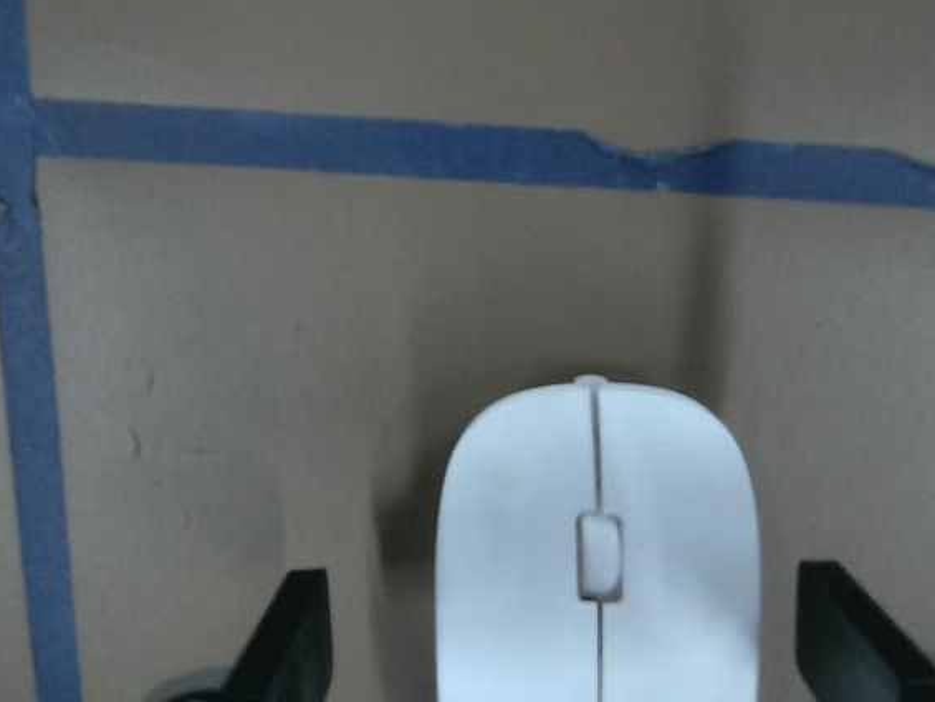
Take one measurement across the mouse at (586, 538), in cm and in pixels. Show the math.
Physical size ≈ 5.5 cm
Opposite edges: (437, 538), (758, 538)
Apparent size = 758 - 437 = 321 px
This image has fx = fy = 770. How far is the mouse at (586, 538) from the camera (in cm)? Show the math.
Depth = focal length * physical size / apparent size = 770 * 5.5 / 321 = 13.2 cm
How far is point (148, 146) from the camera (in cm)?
13.7
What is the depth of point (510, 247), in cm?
14.1
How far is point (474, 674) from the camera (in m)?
0.133
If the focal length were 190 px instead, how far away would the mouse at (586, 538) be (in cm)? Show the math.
Depth = focal length * physical size / apparent size = 190 * 5.5 / 321 = 3.3 cm
